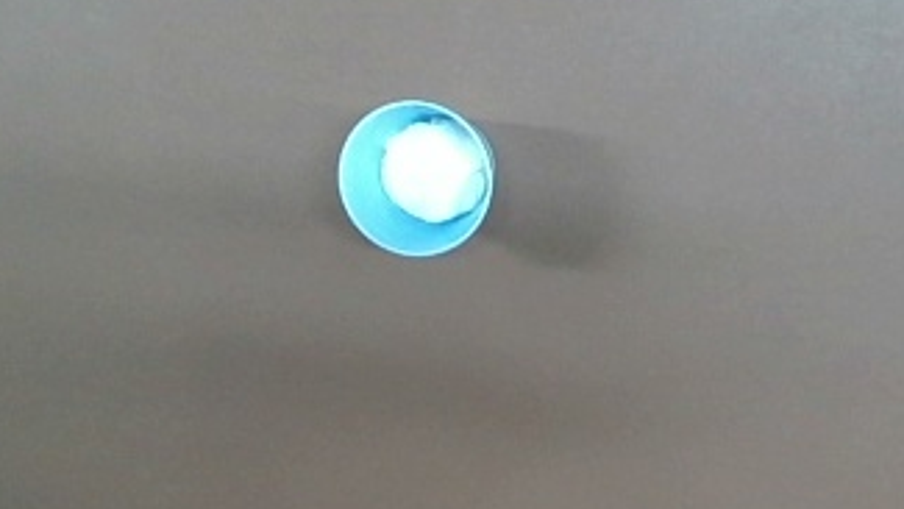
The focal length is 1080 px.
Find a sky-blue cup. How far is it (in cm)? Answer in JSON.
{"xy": [401, 232], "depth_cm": 57.5}
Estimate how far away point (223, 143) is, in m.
0.615
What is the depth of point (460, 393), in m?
0.637
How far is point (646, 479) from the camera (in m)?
0.638
